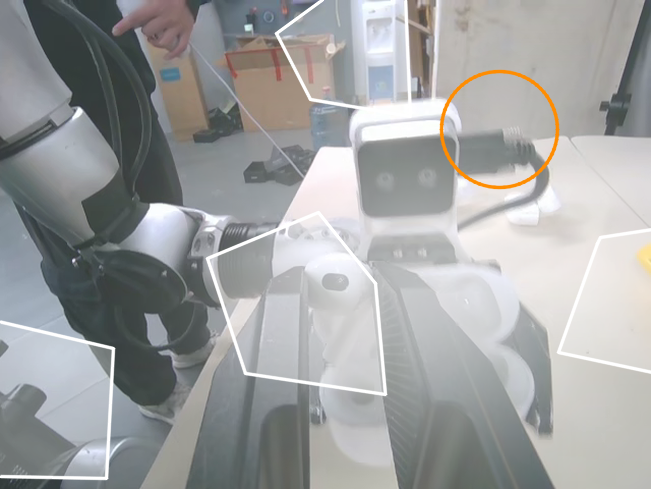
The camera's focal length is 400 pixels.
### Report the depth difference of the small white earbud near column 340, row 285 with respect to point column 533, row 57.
Approx. -796 mm.

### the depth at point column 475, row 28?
Approx. 906 mm.

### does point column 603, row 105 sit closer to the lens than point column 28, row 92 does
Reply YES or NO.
NO.

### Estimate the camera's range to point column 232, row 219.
Approx. 284 mm.

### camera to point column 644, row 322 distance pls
Approx. 315 mm.

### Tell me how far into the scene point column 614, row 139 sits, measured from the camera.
Approx. 636 mm.

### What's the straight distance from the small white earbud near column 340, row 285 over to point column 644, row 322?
Approx. 334 mm.

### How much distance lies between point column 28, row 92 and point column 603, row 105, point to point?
Approx. 1046 mm.

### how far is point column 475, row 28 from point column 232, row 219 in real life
Approx. 886 mm.

